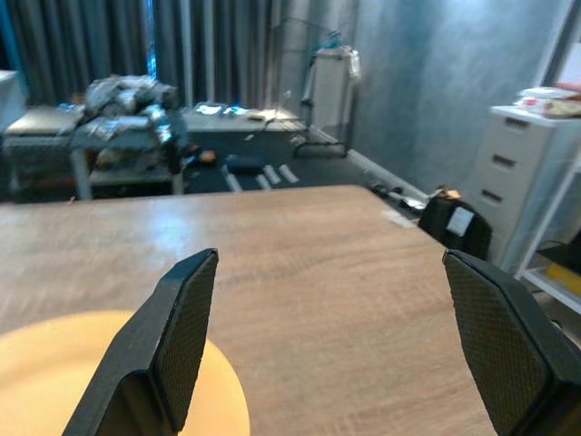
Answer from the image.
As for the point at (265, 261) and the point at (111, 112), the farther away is the point at (111, 112).
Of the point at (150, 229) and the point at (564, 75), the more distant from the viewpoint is the point at (564, 75).
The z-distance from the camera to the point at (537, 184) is 112.4 centimetres.
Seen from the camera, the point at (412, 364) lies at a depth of 28.8 centimetres.
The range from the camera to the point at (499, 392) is 7.8 centimetres.
